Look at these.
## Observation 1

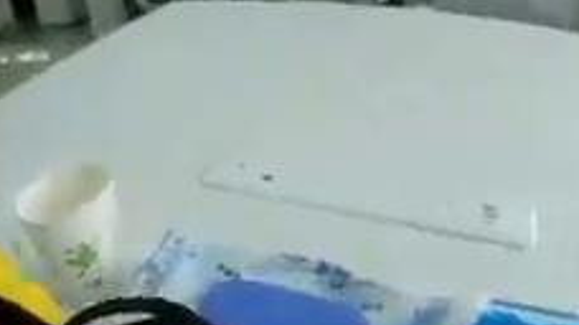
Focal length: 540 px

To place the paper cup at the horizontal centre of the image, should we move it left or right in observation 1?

Right.

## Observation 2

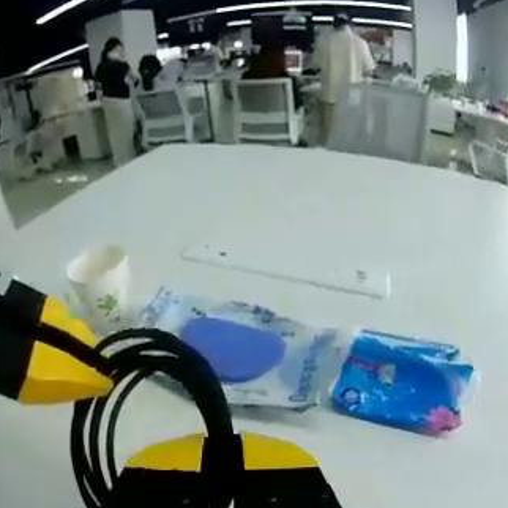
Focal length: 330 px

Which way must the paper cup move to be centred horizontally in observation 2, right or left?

Right.

